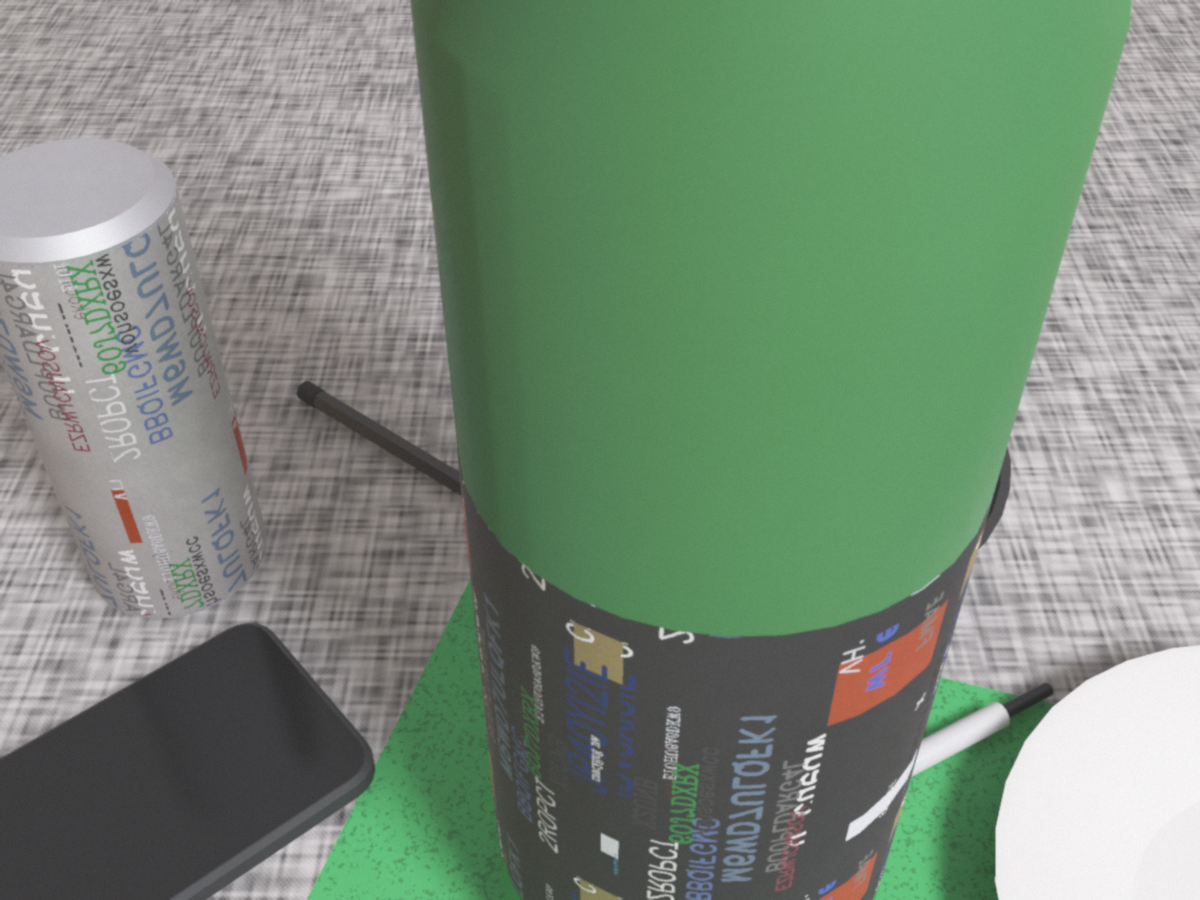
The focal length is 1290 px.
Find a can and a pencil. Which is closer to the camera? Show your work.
Can: pixel (124, 376), depth ≈ 32.0 cm
Pencil: pixel (380, 435), depth ≈ 43.4 cm
Depths: 32.0 < 43.4
Closer to the camera: can
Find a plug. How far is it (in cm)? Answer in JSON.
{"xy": [975, 727], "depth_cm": 34.7}
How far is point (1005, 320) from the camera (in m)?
0.158
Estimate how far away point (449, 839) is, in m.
0.330
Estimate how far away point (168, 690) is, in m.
0.354
